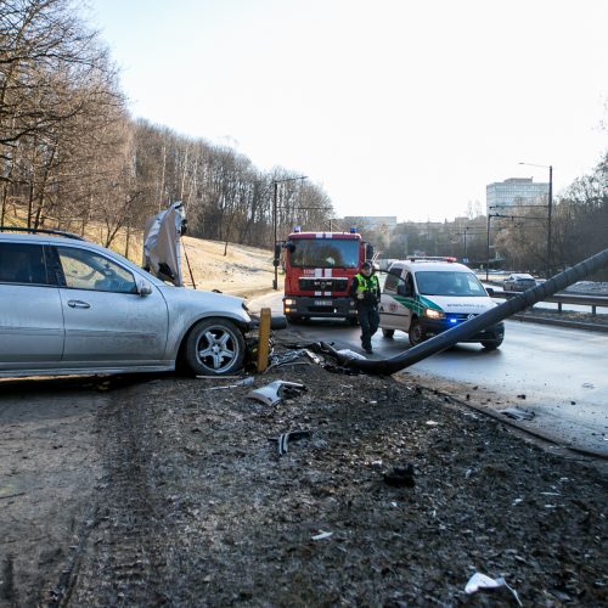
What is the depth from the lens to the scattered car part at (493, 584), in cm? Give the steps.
Opposite edges: (464, 587), (522, 602)
Physical size across the line of sight ~ 26.8 cm
Size in the image = sqrt((522 - 464)**2 + (602 - 587)**2) = 60 px
Focal length ~ 640 px
Distance from the camera = focal length * physical size / size in the image = 640 * 26.8 / 60 = 285.9 cm
